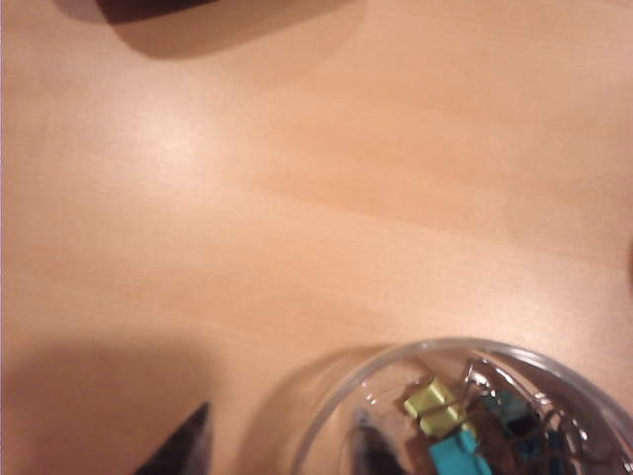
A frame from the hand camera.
### What is the depth value of point x=228, y=108? Roughly is fine. Spell it out.
Twenty centimetres.

### What is the depth value of point x=107, y=195? Roughly is fine. Spell it out.
Twenty centimetres.

### What is the depth value of point x=43, y=263? Roughly is fine. Spell it out.
Nineteen centimetres.

